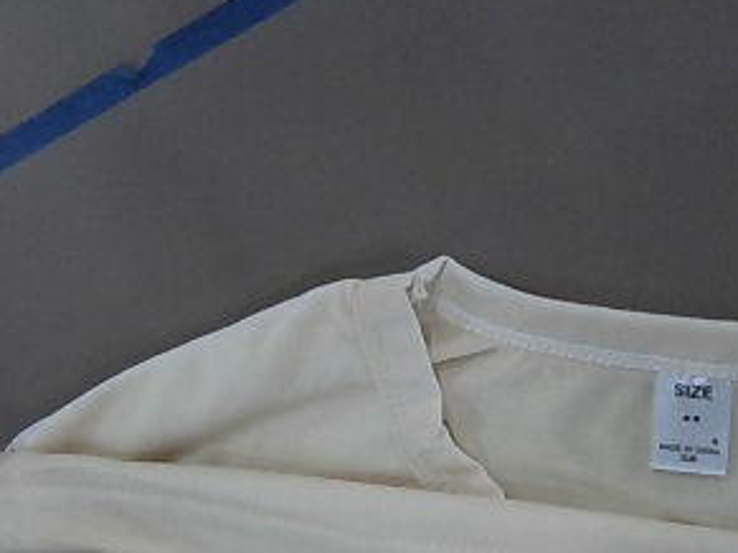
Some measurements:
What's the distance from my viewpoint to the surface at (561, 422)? around 12.5 inches
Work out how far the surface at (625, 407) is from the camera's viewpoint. around 12.2 inches
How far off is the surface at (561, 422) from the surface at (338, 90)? around 4.4 inches
